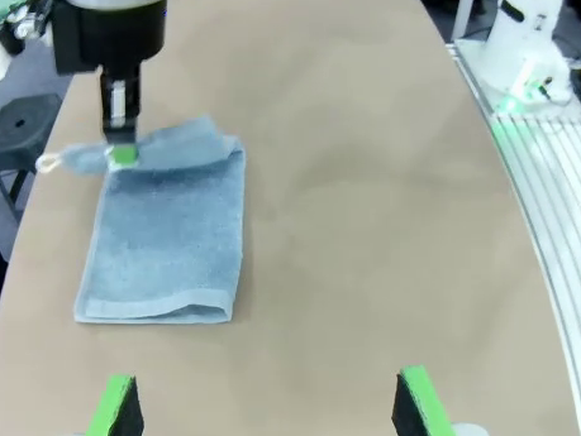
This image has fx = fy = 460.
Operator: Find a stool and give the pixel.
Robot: (22, 135)
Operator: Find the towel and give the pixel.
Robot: (168, 243)
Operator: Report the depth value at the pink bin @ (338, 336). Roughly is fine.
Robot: Pink bin not visible
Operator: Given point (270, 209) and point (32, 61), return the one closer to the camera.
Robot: Point (270, 209)
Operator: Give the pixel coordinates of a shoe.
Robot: Shoe not visible
